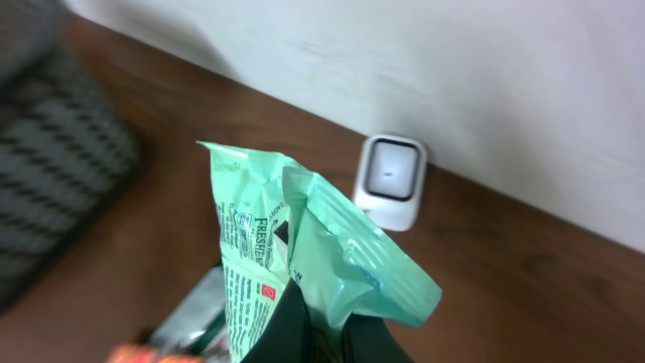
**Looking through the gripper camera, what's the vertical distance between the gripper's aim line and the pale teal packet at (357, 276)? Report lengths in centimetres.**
up 1.6

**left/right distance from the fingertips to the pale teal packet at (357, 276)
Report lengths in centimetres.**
right 1.0

